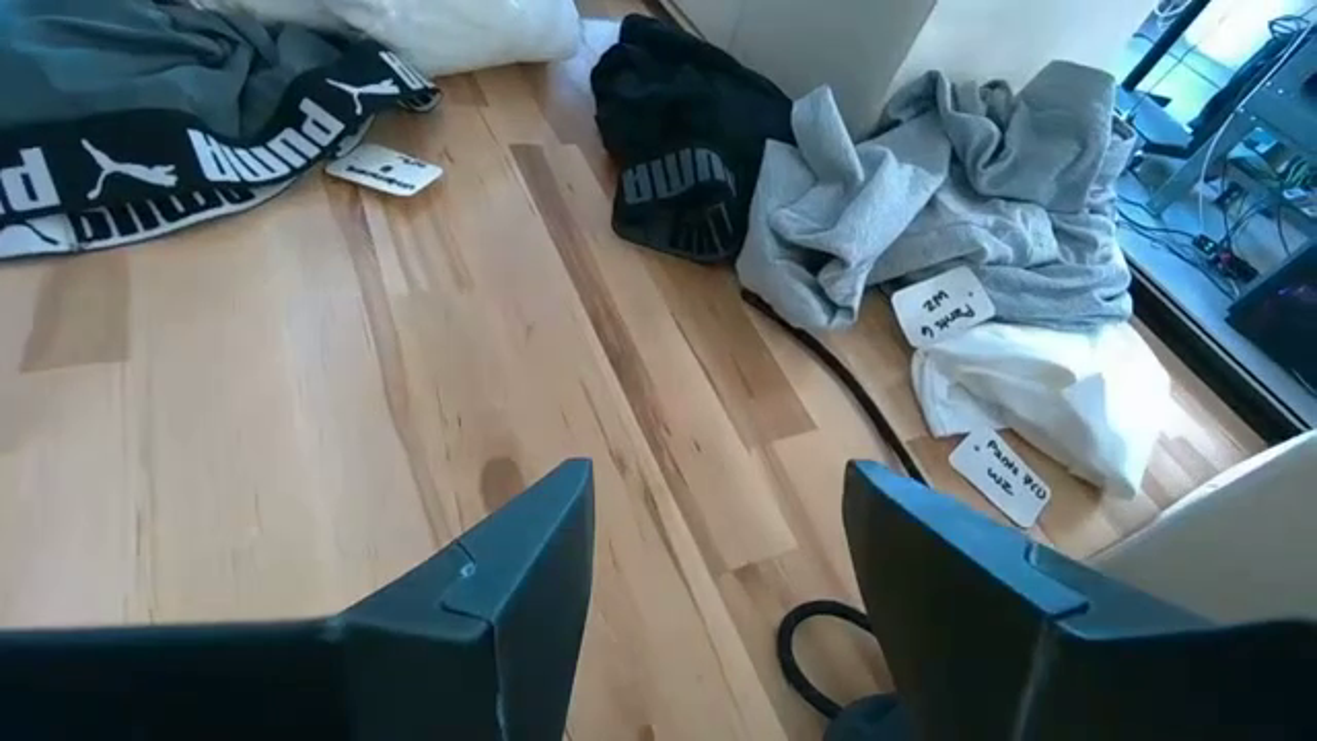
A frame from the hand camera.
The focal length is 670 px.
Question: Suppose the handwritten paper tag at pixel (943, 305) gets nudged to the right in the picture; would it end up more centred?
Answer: no

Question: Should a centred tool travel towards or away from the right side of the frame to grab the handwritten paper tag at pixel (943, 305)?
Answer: towards

